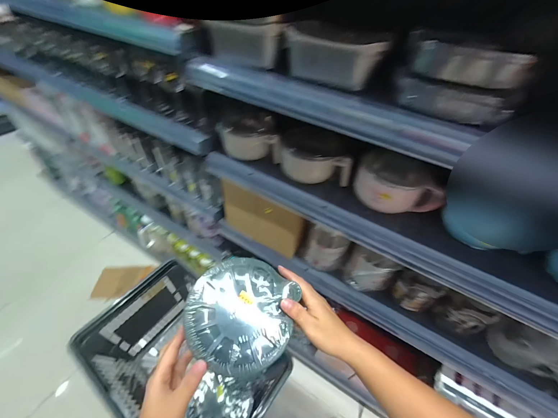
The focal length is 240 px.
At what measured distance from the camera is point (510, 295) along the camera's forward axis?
1.453 feet

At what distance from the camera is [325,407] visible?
41.10 inches

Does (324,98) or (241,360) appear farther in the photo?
(324,98)

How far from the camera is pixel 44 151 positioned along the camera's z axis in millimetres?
1413

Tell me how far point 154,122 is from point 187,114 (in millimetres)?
124

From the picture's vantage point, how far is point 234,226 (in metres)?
0.84

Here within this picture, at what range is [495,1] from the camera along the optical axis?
1.111 ft

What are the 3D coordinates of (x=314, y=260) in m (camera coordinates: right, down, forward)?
(0.110, 0.159, 0.752)

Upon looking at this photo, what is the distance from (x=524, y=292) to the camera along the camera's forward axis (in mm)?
436

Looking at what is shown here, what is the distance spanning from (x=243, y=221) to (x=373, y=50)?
0.57 m

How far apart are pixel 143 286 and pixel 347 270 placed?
23.31 inches

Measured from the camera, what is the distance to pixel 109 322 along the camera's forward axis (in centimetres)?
64.6

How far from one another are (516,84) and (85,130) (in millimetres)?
1330

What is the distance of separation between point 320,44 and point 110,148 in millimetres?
915

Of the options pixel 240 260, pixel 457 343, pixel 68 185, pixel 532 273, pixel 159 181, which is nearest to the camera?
pixel 240 260

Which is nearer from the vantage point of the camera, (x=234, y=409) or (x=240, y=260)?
(x=240, y=260)

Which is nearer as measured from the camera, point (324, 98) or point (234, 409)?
point (324, 98)

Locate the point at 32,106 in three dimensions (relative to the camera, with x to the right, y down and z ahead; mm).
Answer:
(-1129, -470, 1112)

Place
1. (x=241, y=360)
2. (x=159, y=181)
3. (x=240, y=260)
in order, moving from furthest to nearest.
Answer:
(x=159, y=181) → (x=240, y=260) → (x=241, y=360)

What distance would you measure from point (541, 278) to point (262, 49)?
68.7 centimetres

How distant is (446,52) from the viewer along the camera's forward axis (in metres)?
0.40

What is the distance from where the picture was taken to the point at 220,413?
51.6cm

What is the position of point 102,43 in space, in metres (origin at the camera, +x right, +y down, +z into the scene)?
(-0.480, -0.451, 0.661)
